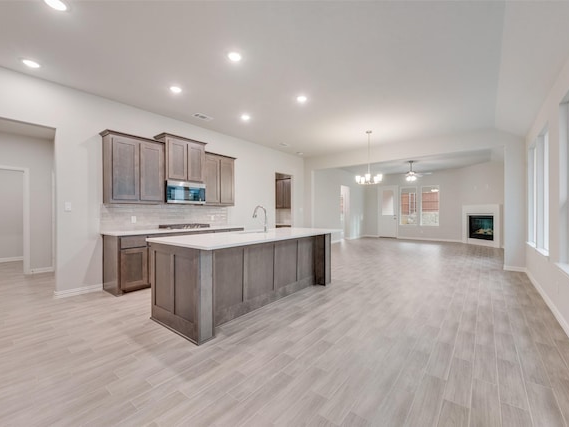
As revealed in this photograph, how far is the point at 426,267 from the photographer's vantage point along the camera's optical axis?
536 cm

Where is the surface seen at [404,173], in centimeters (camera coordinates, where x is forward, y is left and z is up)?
(1068, -512, 170)

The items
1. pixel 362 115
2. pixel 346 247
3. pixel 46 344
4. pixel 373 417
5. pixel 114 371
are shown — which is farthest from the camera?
pixel 346 247

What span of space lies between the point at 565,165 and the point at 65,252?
646 centimetres

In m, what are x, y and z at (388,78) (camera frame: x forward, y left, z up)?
(3.39, -1.40, 1.81)

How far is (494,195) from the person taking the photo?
825 centimetres

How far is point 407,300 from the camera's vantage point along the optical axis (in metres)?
3.41

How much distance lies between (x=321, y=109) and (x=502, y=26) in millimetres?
2552

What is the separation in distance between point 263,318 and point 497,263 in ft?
18.9

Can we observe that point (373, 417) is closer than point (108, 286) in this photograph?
Yes

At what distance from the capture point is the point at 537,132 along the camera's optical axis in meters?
3.82

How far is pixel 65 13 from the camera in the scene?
2461mm

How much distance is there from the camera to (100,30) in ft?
8.75

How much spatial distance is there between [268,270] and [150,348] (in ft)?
4.85

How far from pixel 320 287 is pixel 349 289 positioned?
0.45 metres

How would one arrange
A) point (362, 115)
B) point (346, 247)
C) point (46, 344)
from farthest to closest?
point (346, 247) → point (362, 115) → point (46, 344)

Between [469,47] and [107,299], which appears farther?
[107,299]

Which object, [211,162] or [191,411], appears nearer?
[191,411]

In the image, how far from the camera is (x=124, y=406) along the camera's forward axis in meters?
1.63

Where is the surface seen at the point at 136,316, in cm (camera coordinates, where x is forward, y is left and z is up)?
(303, 169, -118)

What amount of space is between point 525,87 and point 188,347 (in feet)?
16.5

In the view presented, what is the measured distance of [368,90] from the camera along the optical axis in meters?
3.73

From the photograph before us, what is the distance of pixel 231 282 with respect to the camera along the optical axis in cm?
286
